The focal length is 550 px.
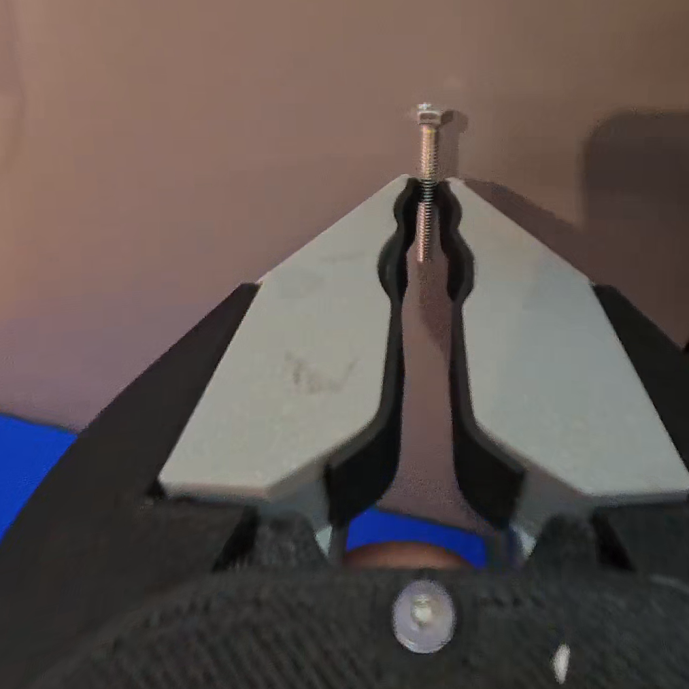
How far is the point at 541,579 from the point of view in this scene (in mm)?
55

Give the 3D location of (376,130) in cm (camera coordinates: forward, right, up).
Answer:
(15.2, 1.0, 6.4)

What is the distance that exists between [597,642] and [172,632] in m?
0.037

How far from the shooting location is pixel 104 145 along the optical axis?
0.597ft

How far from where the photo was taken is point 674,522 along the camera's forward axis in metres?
0.061

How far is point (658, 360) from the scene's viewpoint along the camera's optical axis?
0.076 metres

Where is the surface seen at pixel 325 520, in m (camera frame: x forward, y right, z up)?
(0.078, -0.001, -0.021)

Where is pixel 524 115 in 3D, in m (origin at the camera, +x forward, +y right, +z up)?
(0.136, 0.050, 0.063)

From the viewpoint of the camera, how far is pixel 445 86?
0.137 meters

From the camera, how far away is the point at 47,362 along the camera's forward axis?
0.847 feet

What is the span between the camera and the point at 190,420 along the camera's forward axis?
0.261 feet

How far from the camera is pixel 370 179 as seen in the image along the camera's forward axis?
6.40 inches

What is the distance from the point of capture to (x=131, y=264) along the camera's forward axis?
21.1cm
